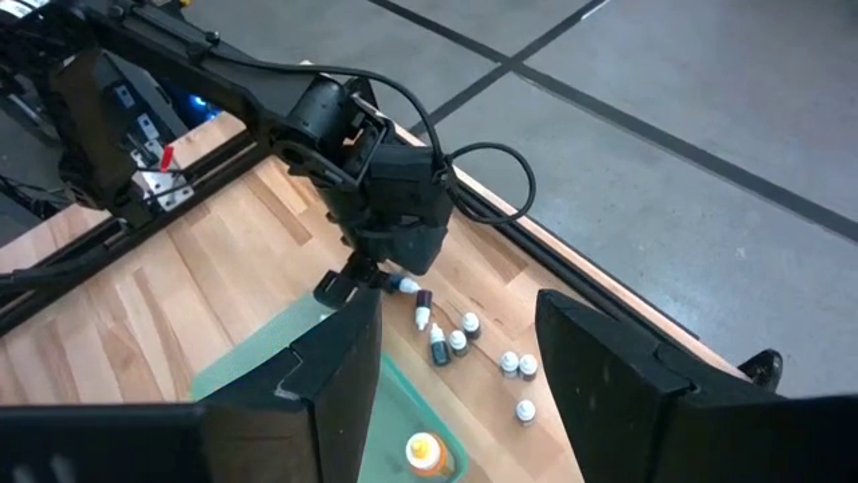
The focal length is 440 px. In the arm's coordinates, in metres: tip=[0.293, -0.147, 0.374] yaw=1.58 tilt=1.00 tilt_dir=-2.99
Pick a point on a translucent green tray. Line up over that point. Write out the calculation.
Translucent green tray: at (404, 415)
Spot straight below the gripper: below the picture
Gap right in the picture ~ -0.116 m
Gap up in the picture ~ 0.072 m
Picture right, in the arm's axes = (cos(yaw), sin(yaw)) = (cos(1.58), sin(1.58)) = (-0.009, 1.000)
Picture up, in the arm's axes = (-sin(yaw), cos(yaw)) = (-1.000, -0.009)
Move = gap right * picture right + gap up * picture up = -0.116 * (-0.009, 1.000) + 0.072 * (-1.000, -0.009) = (-0.071, -0.117) m
New position = tip + move = (0.293, -0.147) + (-0.071, -0.117) = (0.222, -0.264) m
Distance to move = sqrt((-0.071)**2 + (-0.117)**2) = 0.137 m
Already lined up (within 0.02 m)? 0.137 >= 0.02, so no
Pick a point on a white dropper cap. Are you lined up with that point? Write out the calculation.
White dropper cap: at (457, 341)
Spot straight below the gripper: below the picture
Gap right in the picture ~ -0.050 m
Gap up in the picture ~ 0.136 m
Picture right, in the arm's axes = (cos(yaw), sin(yaw)) = (cos(1.58), sin(1.58)) = (-0.009, 1.000)
Picture up, in the arm's axes = (-sin(yaw), cos(yaw)) = (-1.000, -0.009)
Move = gap right * picture right + gap up * picture up = -0.050 * (-0.009, 1.000) + 0.136 * (-1.000, -0.009) = (-0.136, -0.051) m
New position = tip + move = (0.293, -0.147) + (-0.136, -0.051) = (0.157, -0.198) m
Distance to move = sqrt((-0.136)**2 + (-0.051)**2) = 0.145 m
Lined up (within 0.02 m)? 0.145 >= 0.02, so no
